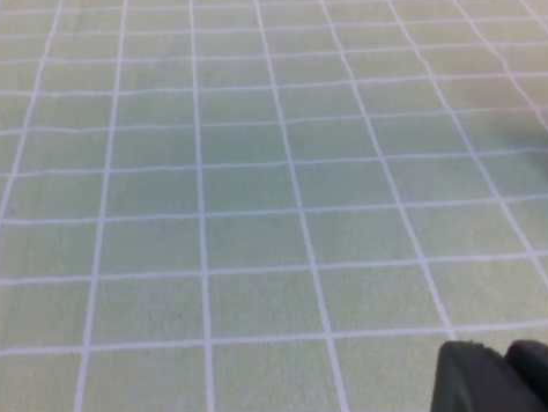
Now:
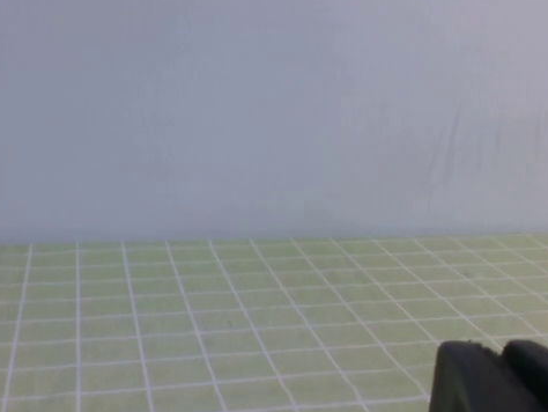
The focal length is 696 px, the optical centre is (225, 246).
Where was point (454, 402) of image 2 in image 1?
on the gripper
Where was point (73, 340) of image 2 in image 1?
[186, 7]
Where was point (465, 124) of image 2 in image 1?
out of view
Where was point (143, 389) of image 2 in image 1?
[263, 56]
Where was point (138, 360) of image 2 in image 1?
[256, 28]
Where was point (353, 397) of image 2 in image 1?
[500, 70]
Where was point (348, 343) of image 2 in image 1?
[498, 16]
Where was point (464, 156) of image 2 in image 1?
out of view
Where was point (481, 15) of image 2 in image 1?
out of view
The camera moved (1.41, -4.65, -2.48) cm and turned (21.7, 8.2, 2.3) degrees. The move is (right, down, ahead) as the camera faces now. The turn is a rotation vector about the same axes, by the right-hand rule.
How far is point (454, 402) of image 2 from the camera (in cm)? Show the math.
In image 1: it moves with the camera, so can't triangulate
Depth ≈ 10.0 cm
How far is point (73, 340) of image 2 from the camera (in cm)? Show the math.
In image 1: (186, 7)
Lens distortion: small
Corrected for the turn = (186, 7) rotated by (-21.7, -8.2, -2.3) degrees = (84, 282)
Parallax in y = 282 − 340 = -58 px
Pixels from centre = 282 − 246 = 36 px
Depth = (focal length × move down − pixels from centre × move ahead) / parallax = (696 × (-4.65) − 36 × (-2.48)) / (-58) = (-3236.4 − (-89.28)) / (-58) = -3147.12 / (-58) = 54.3 cm
